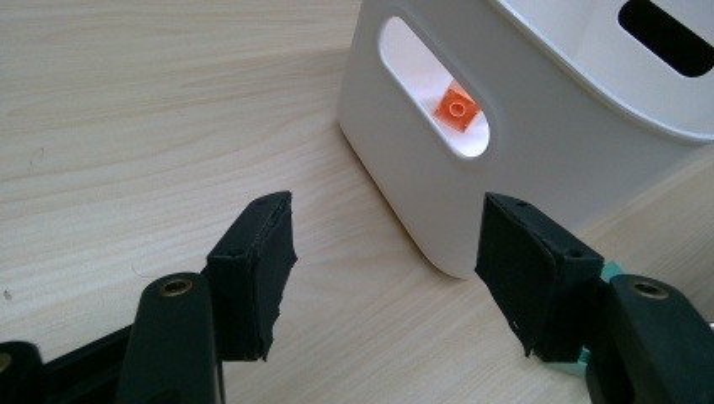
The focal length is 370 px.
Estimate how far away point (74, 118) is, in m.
0.227
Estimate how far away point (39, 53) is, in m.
0.248
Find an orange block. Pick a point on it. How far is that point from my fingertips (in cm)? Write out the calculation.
Where the fingertips would meet: at (390, 222), depth: about 11.2 cm
Orange block: at (457, 111), depth: about 30.3 cm
Ahead = object depth - fingertip depth = 30.3 - 11.2 = 19.1 cm
Right of the fingertips: about 7.4 cm
Down from the fingertips: about -8.1 cm
Distance = sqrt(ahead^2 + right^2 + down^2) = sqrt(19.1^2 + 7.4^2 + (-8.1)^2) = 22.0 cm
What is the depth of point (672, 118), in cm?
29.1
